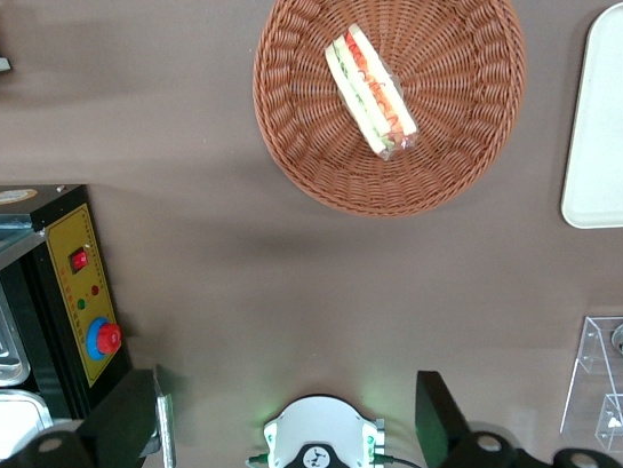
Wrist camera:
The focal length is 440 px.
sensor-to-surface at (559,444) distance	733 millimetres
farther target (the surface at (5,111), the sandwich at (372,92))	The surface at (5,111)
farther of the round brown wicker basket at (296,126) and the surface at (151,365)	The surface at (151,365)
